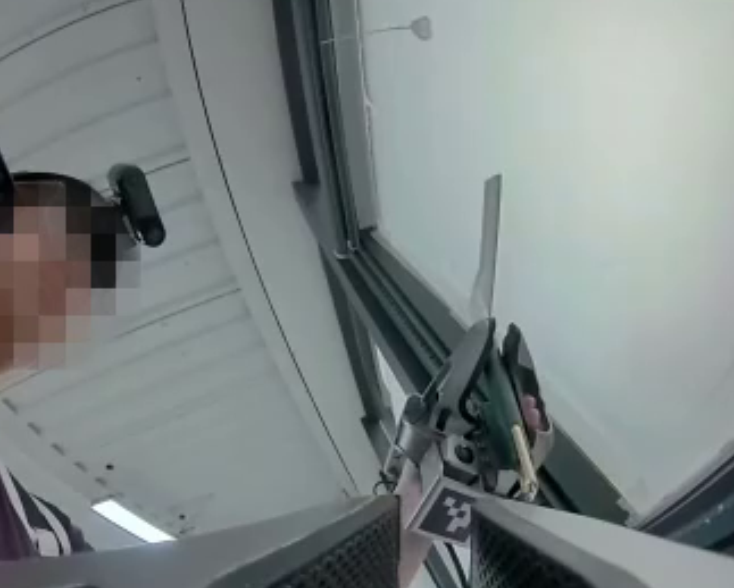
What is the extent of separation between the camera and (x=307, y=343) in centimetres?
188.1

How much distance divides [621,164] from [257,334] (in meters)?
1.905

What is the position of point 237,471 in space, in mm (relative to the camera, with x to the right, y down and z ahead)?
(-1006, 1279, 2365)

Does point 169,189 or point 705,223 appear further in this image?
point 169,189

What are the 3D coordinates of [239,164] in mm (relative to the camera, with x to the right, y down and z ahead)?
(-497, -498, 1315)

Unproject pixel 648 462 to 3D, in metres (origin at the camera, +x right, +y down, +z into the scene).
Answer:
(0.261, 0.158, 0.232)

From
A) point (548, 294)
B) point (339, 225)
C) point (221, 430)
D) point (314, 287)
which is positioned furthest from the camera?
point (221, 430)

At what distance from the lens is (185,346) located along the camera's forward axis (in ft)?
5.952

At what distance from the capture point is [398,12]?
0.441 m

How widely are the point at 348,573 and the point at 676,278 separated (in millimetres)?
272

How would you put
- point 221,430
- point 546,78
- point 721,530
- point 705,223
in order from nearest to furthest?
1. point 721,530
2. point 705,223
3. point 546,78
4. point 221,430

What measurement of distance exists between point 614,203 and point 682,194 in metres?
0.060

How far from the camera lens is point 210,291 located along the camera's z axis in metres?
1.723

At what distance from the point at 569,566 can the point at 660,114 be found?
27.0cm

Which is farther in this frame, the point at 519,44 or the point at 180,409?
the point at 180,409

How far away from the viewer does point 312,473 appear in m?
2.661

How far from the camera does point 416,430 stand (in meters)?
0.280

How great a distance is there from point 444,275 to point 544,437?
0.361 m

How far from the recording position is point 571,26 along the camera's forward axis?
0.212m

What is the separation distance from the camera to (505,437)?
0.239 m

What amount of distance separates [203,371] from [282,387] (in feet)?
1.584

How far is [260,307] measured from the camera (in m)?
1.704
